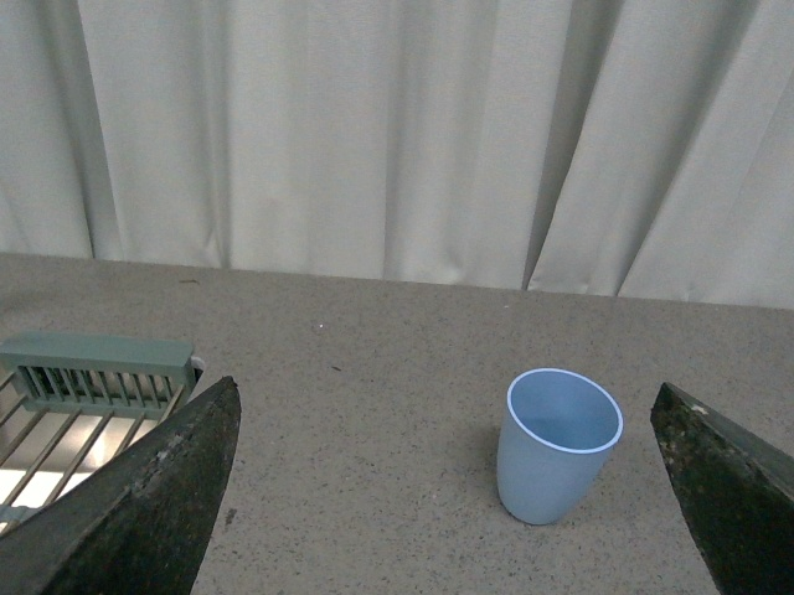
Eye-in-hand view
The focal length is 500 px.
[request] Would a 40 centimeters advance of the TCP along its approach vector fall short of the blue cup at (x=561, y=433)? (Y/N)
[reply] N
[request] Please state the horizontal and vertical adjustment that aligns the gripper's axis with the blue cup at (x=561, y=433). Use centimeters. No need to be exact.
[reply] 12 centimeters right / 21 centimeters down
